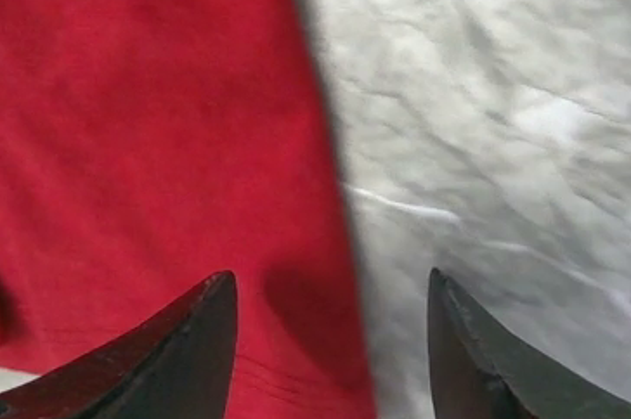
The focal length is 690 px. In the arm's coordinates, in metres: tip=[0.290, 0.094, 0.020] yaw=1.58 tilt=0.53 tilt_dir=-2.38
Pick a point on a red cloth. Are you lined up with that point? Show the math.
Red cloth: at (56, 115)
Where the gripper would land: (341, 274)
Offset right in the picture ≈ -0.075 m
Offset up in the picture ≈ 0.029 m
Picture right, in the arm's axes = (cos(yaw), sin(yaw)) = (cos(1.58), sin(1.58)) = (-0.009, 1.000)
Picture up, in the arm's axes = (-sin(yaw), cos(yaw)) = (-1.000, -0.009)
Move = offset right × picture right + offset up × picture up = -0.075 × (-0.009, 1.000) + 0.029 × (-1.000, -0.009) = (-0.028, -0.075) m
New position = tip + move = (0.290, 0.094) + (-0.028, -0.075) = (0.262, 0.019) m
Distance to move = √((-0.028)² + (-0.075)²) = 0.080 m
Lined up (within 0.02 m)? 0.080 ≥ 0.02, so no
